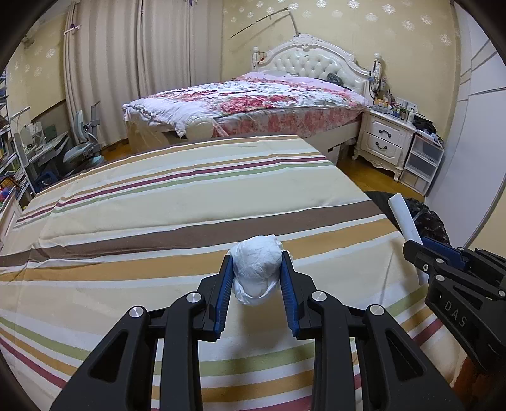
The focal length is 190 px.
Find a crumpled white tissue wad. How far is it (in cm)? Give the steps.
Location: (257, 267)
Opposite edges: (254, 236), (261, 303)
Span in the image = √((261 − 254)² + (303 − 236)²) = 67 px
Actual span ≈ 4.0 cm
Depth = focal length × actual span ÷ span in the image = 190 × 4.0 ÷ 67 = 11.3 cm
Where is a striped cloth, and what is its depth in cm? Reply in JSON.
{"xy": [158, 202], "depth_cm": 23.2}
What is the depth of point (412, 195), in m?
1.332
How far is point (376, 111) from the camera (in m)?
1.362
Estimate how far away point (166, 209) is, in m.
0.221
